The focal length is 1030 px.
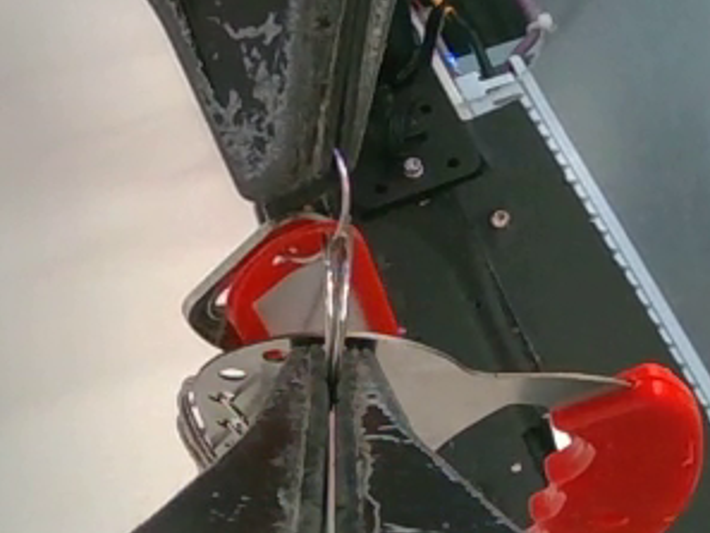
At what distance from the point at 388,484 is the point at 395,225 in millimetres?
435

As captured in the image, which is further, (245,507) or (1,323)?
(1,323)

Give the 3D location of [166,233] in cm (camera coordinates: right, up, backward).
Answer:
(-10.2, 1.8, -55.1)

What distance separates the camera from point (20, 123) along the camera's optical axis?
0.609 m

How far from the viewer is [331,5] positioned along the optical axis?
12.2 cm

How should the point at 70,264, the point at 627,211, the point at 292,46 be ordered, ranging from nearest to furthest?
the point at 292,46 → the point at 627,211 → the point at 70,264

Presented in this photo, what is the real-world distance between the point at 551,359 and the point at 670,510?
284mm

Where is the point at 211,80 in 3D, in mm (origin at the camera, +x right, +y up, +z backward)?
(-19, 25, -137)

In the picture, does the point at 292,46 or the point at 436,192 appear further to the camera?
the point at 436,192

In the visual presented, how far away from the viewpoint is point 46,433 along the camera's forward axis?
19.57 inches

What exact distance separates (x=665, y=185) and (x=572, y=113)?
6.6cm

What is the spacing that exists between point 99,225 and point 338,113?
1.484 feet

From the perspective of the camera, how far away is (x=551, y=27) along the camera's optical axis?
583mm

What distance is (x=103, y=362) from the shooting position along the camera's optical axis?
51.4 centimetres

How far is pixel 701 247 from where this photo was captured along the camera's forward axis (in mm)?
499

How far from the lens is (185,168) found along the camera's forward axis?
0.574 metres

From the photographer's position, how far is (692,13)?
58.0cm

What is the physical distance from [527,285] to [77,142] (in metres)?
0.275

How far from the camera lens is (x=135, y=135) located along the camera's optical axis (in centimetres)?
59.2

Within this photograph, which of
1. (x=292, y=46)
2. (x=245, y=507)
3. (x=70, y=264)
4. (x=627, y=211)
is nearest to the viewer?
(x=245, y=507)

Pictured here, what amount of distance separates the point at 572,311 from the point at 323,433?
39.1 cm

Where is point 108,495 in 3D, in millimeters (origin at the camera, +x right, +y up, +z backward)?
(-114, -106, -476)

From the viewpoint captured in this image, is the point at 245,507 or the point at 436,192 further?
the point at 436,192
